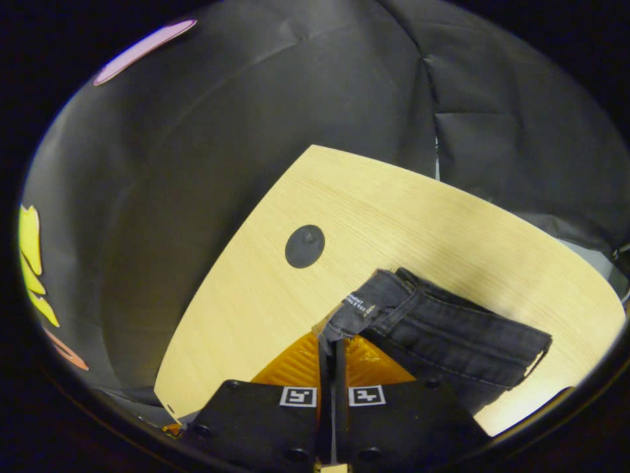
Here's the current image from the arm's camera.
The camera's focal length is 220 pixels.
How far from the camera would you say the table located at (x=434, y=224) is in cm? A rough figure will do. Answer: 17
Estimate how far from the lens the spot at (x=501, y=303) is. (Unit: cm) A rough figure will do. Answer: 11
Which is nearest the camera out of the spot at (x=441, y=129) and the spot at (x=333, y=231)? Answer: spot at (x=333, y=231)
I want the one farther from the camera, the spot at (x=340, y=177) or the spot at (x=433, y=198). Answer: spot at (x=340, y=177)
